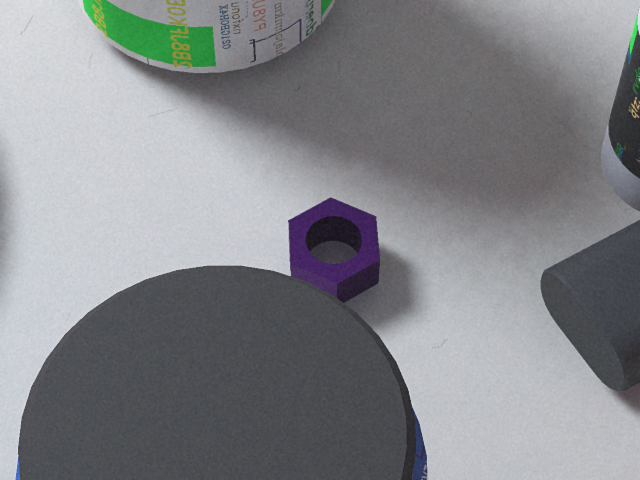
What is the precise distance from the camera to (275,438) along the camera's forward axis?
31.5cm

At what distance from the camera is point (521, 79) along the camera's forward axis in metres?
0.496

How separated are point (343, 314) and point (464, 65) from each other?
0.188 m

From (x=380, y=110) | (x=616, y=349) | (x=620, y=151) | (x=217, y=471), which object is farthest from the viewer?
(x=380, y=110)

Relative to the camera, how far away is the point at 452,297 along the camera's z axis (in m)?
0.453

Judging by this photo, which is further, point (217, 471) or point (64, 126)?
point (64, 126)

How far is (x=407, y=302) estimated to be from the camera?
1.483ft

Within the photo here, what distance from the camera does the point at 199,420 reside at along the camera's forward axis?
0.317m

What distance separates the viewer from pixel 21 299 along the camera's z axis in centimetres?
45.2

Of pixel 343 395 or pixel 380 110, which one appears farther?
pixel 380 110

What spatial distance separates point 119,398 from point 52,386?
14 mm

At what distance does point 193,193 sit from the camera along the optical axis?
472 millimetres

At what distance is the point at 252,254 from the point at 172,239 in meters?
0.025

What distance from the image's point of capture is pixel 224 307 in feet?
1.086

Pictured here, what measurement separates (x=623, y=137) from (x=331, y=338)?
0.527ft

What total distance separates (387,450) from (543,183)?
0.180 metres

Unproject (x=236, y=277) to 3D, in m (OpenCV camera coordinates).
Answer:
(-0.018, 0.008, 0.335)

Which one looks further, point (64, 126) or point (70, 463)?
point (64, 126)

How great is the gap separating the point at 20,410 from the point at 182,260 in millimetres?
65

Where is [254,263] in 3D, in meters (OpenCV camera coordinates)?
(-0.019, 0.007, 0.459)

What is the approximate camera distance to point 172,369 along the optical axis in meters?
0.323

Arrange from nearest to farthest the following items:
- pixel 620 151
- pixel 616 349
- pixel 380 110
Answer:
pixel 616 349, pixel 620 151, pixel 380 110

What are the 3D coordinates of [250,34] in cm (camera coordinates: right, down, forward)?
(-2.1, -6.3, 47.8)
